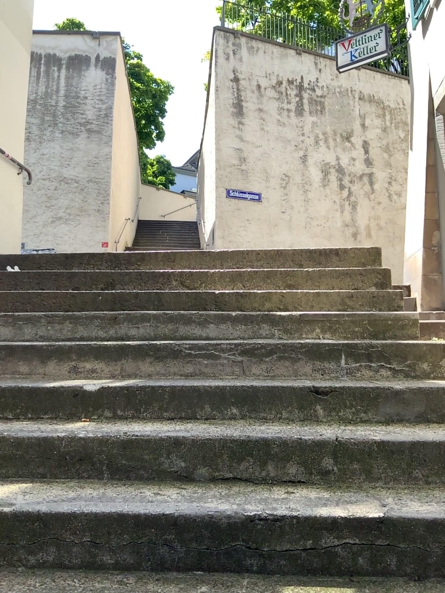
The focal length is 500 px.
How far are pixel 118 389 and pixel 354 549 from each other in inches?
45.1

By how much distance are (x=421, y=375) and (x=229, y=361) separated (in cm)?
86

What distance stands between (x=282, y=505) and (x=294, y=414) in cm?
54

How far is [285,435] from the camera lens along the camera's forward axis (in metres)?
1.83

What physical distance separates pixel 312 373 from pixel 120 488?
0.98 m

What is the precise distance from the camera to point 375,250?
3.38 m

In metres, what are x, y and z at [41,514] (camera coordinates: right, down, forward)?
(-0.53, 0.64, 1.44)

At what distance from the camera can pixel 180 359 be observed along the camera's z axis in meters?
2.37

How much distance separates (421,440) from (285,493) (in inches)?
21.4

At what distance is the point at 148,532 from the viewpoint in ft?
4.66

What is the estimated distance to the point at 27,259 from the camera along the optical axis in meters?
3.70

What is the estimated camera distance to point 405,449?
1.74 metres

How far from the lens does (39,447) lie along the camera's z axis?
179 centimetres

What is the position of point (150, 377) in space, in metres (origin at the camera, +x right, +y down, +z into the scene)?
(-0.32, 0.37, 2.20)

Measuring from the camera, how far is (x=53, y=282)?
3.41 metres

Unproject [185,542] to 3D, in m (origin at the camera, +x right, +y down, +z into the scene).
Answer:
(-0.11, 0.70, 1.41)

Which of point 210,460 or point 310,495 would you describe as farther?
point 210,460

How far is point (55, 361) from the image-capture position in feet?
7.82

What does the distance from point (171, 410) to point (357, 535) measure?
886 mm
